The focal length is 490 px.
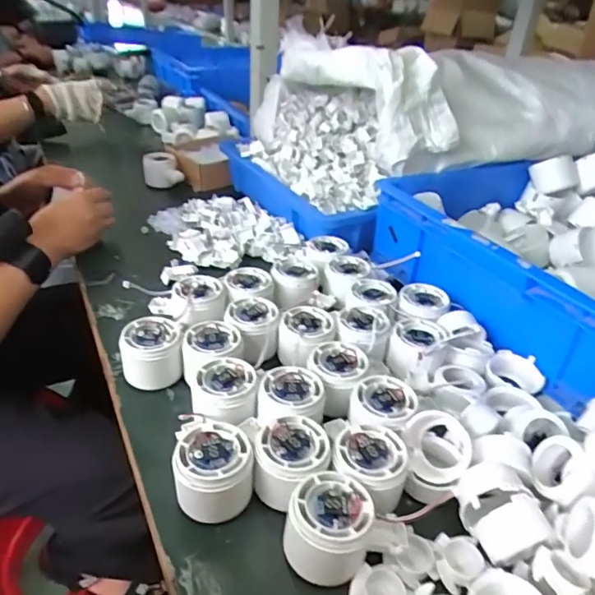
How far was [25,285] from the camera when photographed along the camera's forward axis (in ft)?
1.931

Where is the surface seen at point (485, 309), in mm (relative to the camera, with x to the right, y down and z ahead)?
(212, 13, 557)

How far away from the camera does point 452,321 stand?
54.3 cm

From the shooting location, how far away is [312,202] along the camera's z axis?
0.706 meters

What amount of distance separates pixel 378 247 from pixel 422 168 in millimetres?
129

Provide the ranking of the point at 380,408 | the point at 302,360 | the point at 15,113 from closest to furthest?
the point at 380,408 < the point at 302,360 < the point at 15,113

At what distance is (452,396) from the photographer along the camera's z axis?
1.504ft

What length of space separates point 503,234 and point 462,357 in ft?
0.906

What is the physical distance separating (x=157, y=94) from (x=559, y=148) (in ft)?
3.361

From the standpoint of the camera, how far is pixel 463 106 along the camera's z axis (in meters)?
0.695

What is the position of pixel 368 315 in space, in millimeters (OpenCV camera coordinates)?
(76, 20, 524)

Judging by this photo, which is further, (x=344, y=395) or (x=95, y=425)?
(x=95, y=425)

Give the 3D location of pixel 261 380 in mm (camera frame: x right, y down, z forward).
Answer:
(-32, 74, 440)

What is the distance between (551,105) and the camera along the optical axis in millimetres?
747

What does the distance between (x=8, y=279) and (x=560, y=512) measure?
0.606 meters

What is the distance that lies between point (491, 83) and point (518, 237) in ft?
0.837

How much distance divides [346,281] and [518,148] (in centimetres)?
36.4

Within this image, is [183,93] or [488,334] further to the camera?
[183,93]

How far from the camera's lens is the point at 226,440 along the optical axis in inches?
15.05

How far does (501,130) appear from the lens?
71.2cm

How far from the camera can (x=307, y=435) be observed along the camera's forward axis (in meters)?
0.389

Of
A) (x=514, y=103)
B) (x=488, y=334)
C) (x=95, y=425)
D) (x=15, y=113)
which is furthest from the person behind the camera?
(x=15, y=113)

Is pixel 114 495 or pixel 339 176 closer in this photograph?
pixel 114 495
